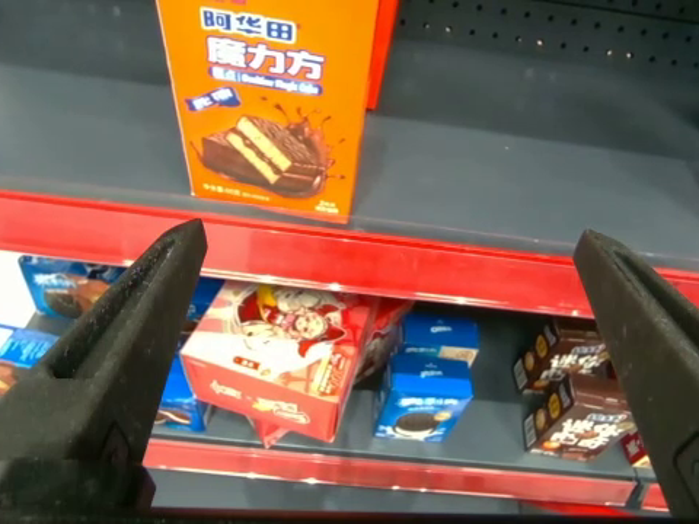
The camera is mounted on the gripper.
Measure how much further back the lower-shelf packs located at column 322, row 363 is relative to the spot at column 615, row 173.
The lower-shelf packs located at column 322, row 363 sits 6.4cm further back.
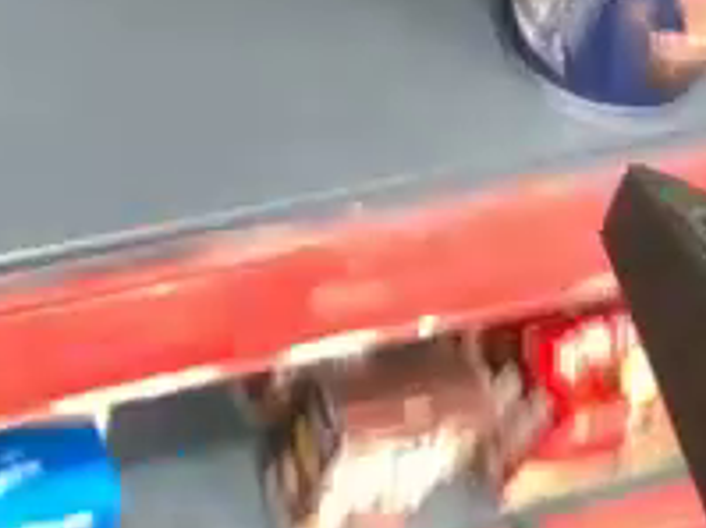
Measure how much further back the spot at column 196, row 515 is relative to the spot at column 381, row 115.
The spot at column 196, row 515 sits 33.3cm further back.
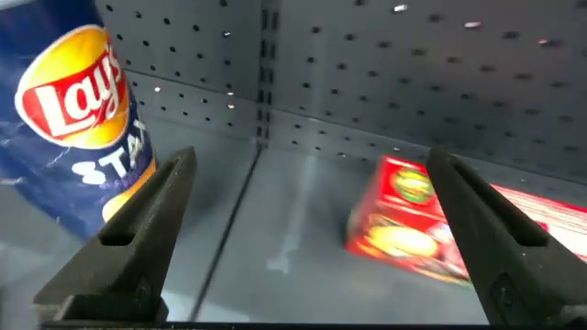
Measure how much further back the spot at column 283, row 204 is relative to the red box located at column 414, row 220.
The spot at column 283, row 204 sits 9.7cm further back.
